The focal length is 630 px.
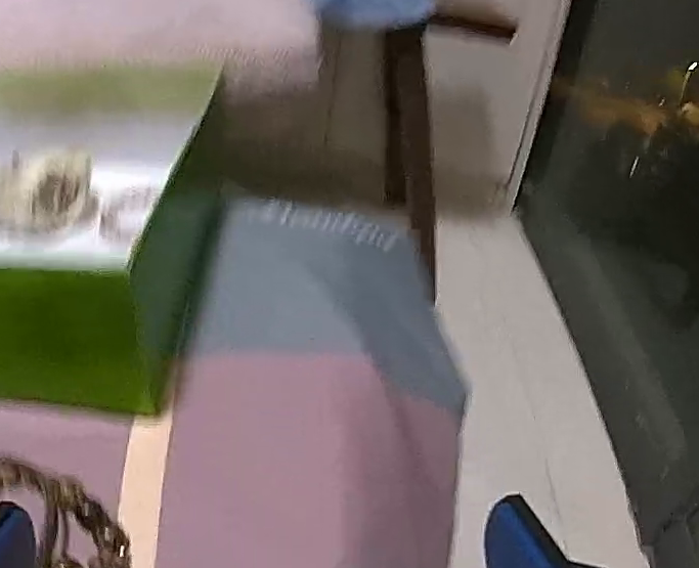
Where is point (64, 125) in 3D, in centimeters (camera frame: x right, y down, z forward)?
(-17.6, -10.4, 36.1)

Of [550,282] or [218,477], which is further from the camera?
[550,282]

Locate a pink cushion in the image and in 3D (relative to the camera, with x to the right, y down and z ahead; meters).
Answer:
(99, 20), at (-0.181, -0.203, 0.419)

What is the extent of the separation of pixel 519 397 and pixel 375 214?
48.5cm

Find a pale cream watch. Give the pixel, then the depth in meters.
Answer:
(43, 189), 0.305 meters

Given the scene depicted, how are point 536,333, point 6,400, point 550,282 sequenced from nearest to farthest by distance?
point 6,400 → point 536,333 → point 550,282

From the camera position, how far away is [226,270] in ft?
1.01

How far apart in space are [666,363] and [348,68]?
0.74 meters

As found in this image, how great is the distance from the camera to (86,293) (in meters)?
0.19

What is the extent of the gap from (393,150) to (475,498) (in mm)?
665

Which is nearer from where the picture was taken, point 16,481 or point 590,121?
point 16,481

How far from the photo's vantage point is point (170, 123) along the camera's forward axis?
0.36 meters

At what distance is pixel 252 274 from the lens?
30.6cm

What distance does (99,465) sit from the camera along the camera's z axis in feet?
0.69

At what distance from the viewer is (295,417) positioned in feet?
0.78

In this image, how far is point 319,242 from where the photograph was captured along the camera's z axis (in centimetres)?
33.7

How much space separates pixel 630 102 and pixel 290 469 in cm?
93.1

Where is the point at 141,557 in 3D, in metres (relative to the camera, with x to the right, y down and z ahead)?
(-0.067, 0.090, 0.186)

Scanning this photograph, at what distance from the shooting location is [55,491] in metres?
0.20

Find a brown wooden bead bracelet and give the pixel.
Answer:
(28,501)
